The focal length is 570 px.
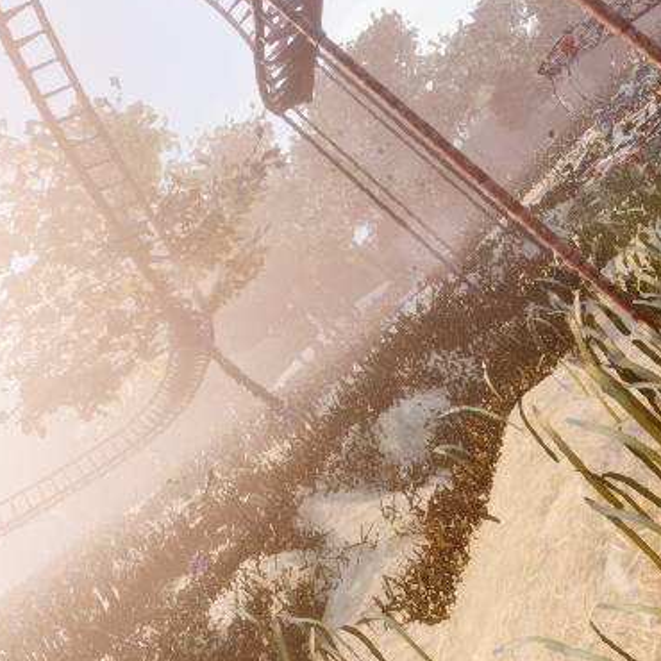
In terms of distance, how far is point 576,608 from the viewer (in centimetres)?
431

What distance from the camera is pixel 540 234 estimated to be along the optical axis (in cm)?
655

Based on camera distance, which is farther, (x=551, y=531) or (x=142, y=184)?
(x=142, y=184)

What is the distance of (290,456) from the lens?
1718cm

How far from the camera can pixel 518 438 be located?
8.01 meters

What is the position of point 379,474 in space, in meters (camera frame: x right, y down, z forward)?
(1.01, 3.00, 12.86)

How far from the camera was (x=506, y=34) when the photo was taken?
72976 millimetres

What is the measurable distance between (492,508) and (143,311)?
19.6 meters

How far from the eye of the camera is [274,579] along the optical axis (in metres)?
10.1

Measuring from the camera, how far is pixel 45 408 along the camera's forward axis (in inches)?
957

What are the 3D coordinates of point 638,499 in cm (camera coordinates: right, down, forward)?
(218, 117, 441)

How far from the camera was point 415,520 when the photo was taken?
10.1 metres

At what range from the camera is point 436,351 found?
1529 cm

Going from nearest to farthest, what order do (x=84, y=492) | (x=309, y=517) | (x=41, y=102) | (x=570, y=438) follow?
(x=570, y=438) → (x=309, y=517) → (x=41, y=102) → (x=84, y=492)

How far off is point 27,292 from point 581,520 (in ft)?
73.1

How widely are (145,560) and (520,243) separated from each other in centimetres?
1683

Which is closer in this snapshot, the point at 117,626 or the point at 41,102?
the point at 117,626

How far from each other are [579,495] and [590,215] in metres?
15.8

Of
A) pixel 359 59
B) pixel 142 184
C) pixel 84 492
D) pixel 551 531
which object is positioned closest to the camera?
pixel 551 531

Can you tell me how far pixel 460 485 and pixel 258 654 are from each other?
3.96 m

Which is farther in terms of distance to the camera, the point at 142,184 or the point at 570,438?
the point at 142,184

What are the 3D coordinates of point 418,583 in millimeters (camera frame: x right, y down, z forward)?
(1082, 3134, 7757)

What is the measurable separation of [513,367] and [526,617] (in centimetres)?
825
